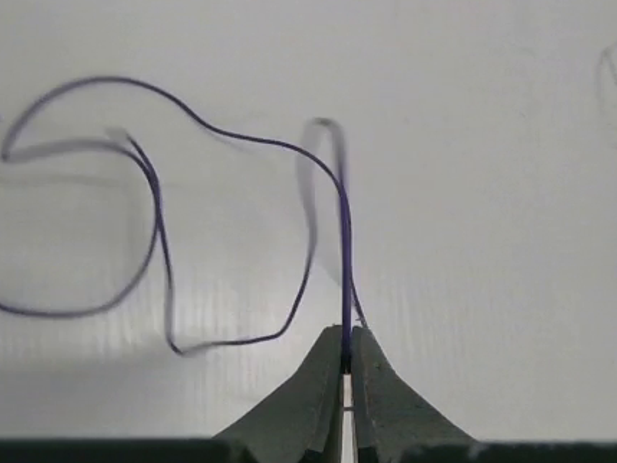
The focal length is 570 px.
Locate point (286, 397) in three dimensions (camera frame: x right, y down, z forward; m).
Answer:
(-0.004, 0.028, 0.094)

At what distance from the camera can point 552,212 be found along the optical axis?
32.7cm

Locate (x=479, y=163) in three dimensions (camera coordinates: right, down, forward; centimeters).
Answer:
(9.5, -3.8, 30.9)

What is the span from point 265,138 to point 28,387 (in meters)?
0.137

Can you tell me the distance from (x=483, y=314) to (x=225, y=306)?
140 mm

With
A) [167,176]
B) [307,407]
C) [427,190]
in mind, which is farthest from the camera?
[427,190]

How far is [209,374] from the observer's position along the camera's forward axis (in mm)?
229

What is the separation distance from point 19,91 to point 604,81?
34.2cm

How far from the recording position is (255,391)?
235mm

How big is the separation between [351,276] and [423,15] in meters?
0.152

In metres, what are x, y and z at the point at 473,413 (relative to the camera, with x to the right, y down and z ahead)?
(0.085, 0.094, 0.279)

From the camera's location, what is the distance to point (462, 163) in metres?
0.304

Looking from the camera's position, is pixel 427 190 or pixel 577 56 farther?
pixel 577 56

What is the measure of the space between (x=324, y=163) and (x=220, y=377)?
0.108 m

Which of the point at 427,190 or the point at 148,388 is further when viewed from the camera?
the point at 427,190

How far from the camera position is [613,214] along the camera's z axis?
35.0 cm

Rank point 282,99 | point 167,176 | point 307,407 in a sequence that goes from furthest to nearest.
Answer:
point 282,99, point 167,176, point 307,407

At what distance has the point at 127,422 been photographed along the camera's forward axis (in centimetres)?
21.4

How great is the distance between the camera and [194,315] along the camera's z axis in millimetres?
231

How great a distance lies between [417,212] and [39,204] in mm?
169

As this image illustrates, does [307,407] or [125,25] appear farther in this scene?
[125,25]

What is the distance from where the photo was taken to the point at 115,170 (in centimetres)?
22.9

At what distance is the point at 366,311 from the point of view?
0.263 m
